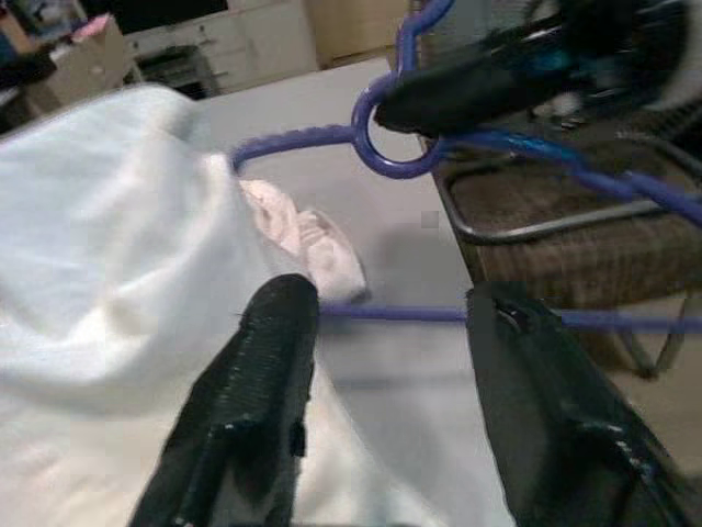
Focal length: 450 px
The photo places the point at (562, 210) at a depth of 785 millimeters.
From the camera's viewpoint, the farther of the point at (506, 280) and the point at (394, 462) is the point at (506, 280).
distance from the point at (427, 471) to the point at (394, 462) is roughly 17 millimeters
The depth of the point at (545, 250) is 738 millimeters.
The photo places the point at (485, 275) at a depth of 730 millimeters.
